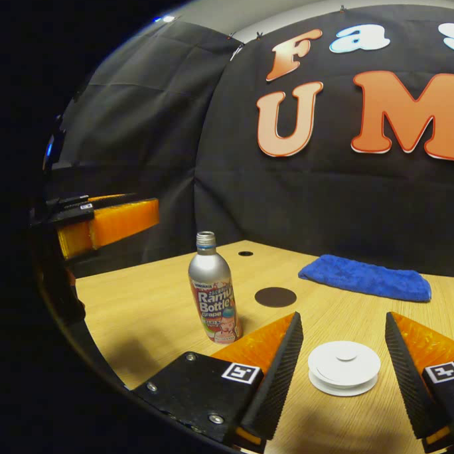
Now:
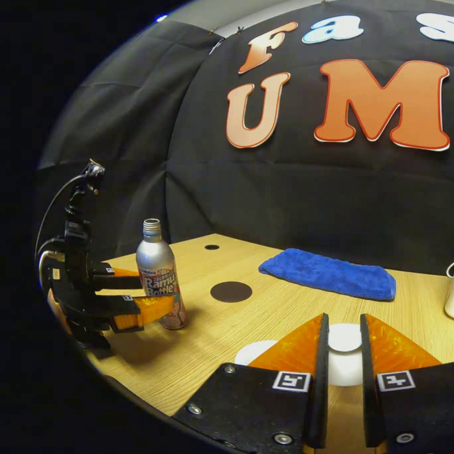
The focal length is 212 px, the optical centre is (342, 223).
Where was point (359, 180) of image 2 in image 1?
[395, 189]
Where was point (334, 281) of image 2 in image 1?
[374, 285]
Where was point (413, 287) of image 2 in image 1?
[445, 289]
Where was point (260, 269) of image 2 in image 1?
[300, 274]
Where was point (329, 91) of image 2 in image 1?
[364, 103]
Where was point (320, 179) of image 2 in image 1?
[358, 188]
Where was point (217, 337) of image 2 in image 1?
hidden
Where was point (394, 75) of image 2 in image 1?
[425, 88]
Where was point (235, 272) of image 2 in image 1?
[275, 278]
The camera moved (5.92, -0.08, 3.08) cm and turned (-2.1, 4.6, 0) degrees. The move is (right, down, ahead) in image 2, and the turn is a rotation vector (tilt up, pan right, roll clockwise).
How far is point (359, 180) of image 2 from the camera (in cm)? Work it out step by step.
Same point in image 1: (395, 189)
Lens distortion: too large to triangulate
Depth ≈ 57.0 cm
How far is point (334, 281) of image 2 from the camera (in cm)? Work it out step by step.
Same point in image 1: (374, 285)
Lens distortion: too large to triangulate
Depth ≈ 49.9 cm
